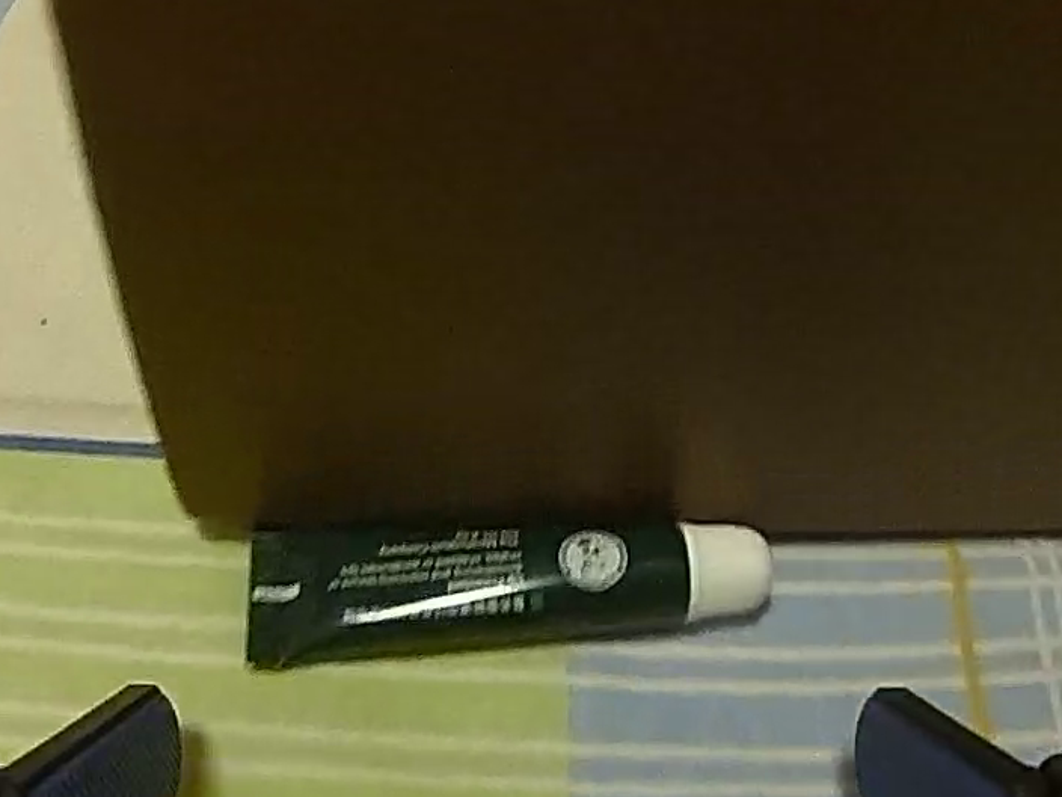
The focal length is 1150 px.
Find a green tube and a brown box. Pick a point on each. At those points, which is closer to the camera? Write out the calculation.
Green tube: at (328, 593), depth ≈ 17.0 cm
Brown box: at (512, 177), depth ≈ 12.6 cm
Compare the depths: 12.6 < 17.0
Closer to the camera: brown box
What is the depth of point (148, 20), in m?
0.105
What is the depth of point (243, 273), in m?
0.136
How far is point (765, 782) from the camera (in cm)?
17.1
